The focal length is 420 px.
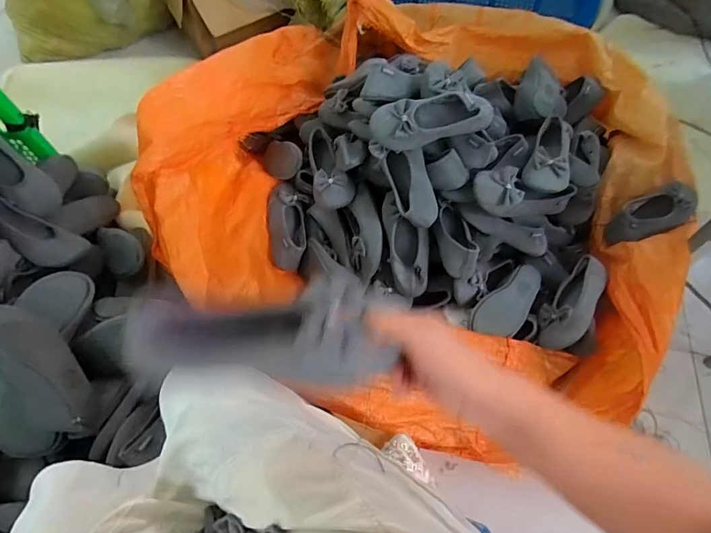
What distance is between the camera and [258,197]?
104.1 centimetres

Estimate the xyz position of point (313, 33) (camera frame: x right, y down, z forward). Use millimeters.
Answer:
(-129, -743, 1343)

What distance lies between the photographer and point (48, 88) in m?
1.317

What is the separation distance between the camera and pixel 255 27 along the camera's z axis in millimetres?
1350

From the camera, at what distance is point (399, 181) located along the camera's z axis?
0.852 metres

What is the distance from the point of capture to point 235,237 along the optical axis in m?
0.957

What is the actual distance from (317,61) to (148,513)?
127.5 cm

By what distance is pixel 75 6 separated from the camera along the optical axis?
4.347ft

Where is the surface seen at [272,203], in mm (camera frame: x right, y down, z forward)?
(-196, -151, 1022)

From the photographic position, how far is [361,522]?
15.87 inches

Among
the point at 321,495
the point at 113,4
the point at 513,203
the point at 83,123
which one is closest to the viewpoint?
the point at 321,495

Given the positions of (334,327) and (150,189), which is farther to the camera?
(150,189)

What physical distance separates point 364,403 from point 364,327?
43.4cm

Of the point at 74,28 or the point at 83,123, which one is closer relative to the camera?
the point at 83,123

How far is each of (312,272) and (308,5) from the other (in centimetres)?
90.6

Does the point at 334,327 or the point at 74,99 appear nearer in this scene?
the point at 334,327

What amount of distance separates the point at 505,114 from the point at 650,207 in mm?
407

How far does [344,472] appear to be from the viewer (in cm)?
43.4

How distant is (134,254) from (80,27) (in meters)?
0.974

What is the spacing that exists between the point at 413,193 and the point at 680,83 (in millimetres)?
1397

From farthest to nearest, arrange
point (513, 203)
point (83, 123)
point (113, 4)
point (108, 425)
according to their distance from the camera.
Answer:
1. point (113, 4)
2. point (83, 123)
3. point (513, 203)
4. point (108, 425)

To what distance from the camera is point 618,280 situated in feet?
2.786

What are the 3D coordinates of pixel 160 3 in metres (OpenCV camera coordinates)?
(-0.659, -0.899, 1.479)
